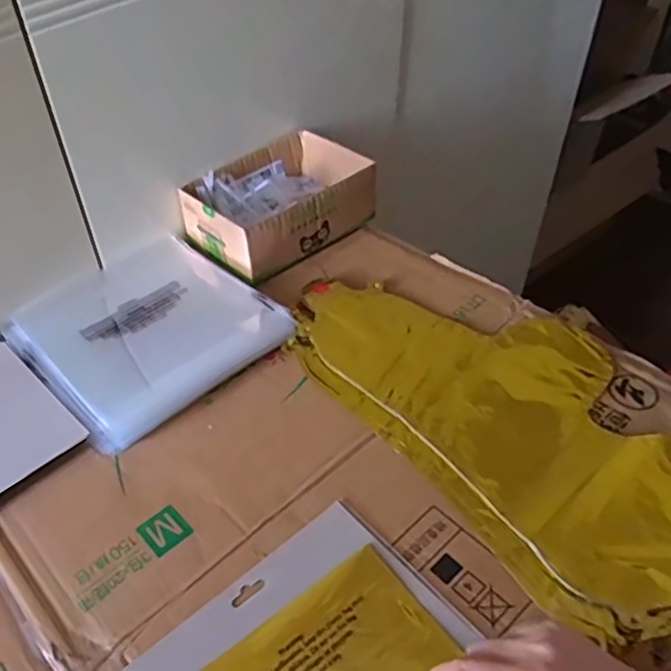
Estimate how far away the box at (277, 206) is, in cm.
71.8
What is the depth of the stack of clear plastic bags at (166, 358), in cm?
64.4
